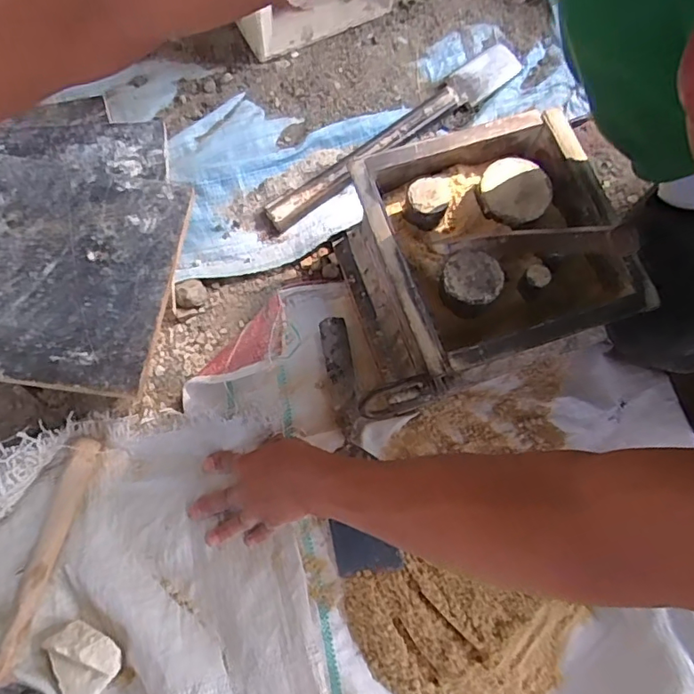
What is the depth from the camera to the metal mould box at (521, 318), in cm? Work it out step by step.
Opposite edges: (359, 403), (658, 297)
Real size across the line of sight ≈ 34.8 cm
Size in the image = √((658 − 359)² + (403 − 297)²) = 317 px
Focal length ≈ 520 px
Depth = focal length × real size / size in the image = 520 × 34.8 / 317 = 57.1 cm
